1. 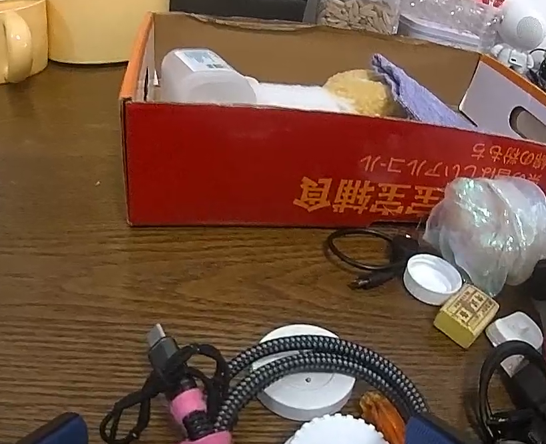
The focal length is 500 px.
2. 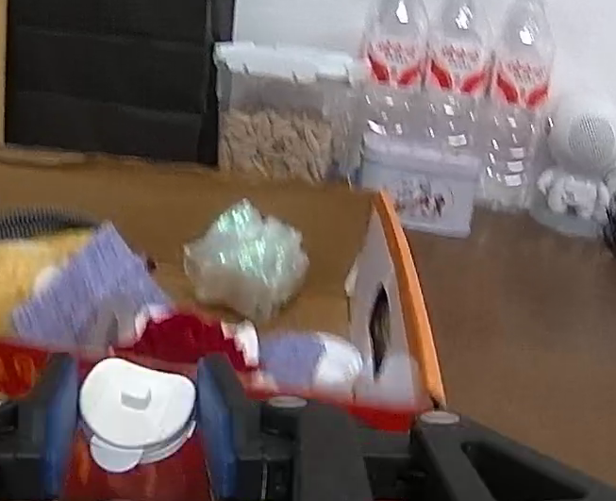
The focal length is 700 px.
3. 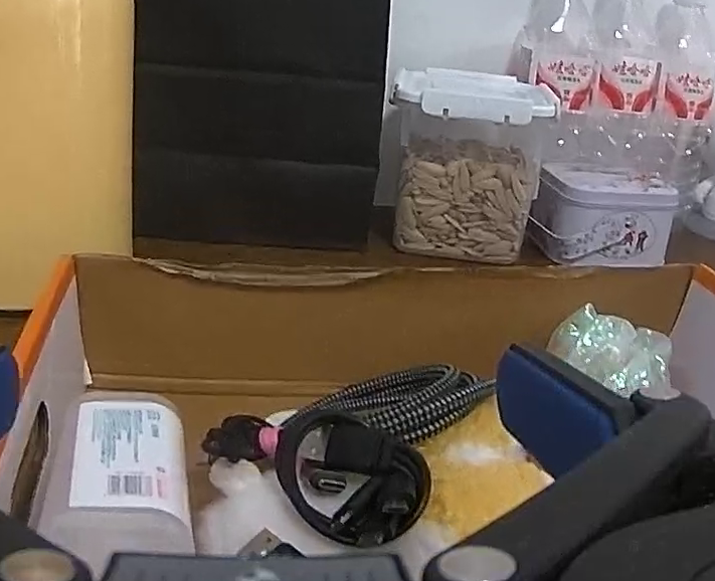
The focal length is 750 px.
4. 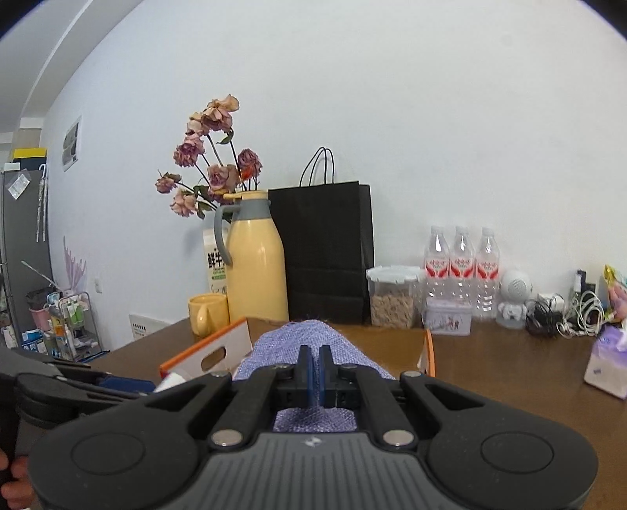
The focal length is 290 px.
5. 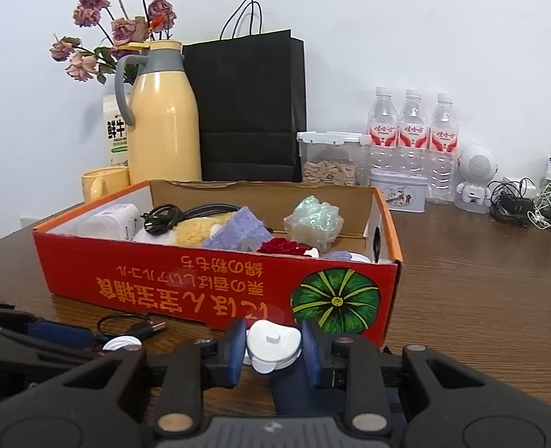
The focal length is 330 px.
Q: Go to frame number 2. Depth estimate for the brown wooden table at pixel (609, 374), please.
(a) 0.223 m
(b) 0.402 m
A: (b)
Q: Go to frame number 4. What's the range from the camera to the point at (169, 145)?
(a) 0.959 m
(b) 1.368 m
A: (a)
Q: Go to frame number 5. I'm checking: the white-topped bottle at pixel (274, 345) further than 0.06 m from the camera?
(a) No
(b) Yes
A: (b)
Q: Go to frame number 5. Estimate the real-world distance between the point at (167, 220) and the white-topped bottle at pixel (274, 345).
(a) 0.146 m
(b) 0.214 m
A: (b)
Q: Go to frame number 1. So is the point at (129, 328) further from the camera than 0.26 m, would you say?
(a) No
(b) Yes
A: (a)
